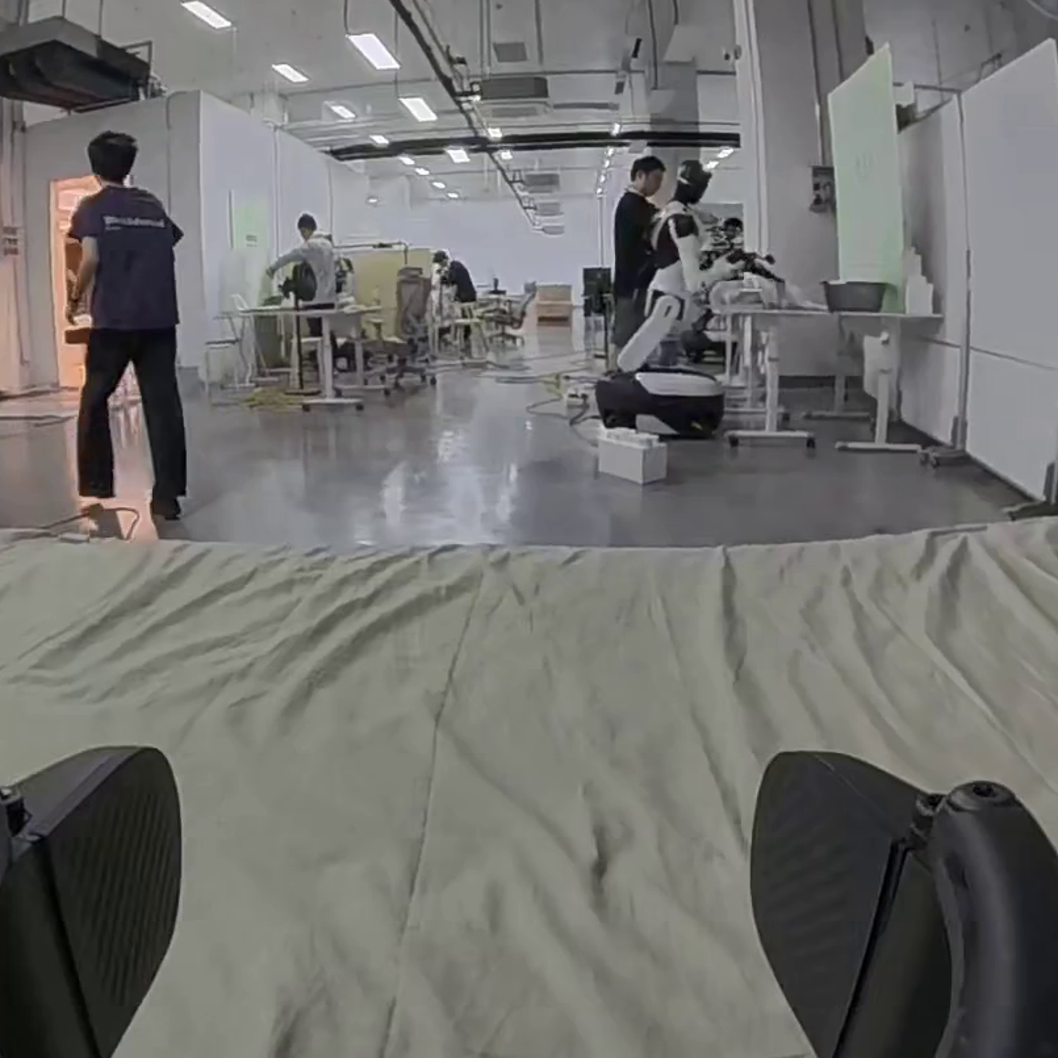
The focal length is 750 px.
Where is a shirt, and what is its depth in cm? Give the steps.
Location: (639, 209)
Edge pixels: (630, 296), (636, 190)
Size in the image = √((636 − 630)² + (296 − 190)²) = 106 px
Actual size ≈ 64.1 cm
Depth = focal length × actual size ÷ size in the image = 750 × 64.1 ÷ 106 = 453.5 cm
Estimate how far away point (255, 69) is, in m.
7.38
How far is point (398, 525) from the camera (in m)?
2.89
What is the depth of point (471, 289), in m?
7.18
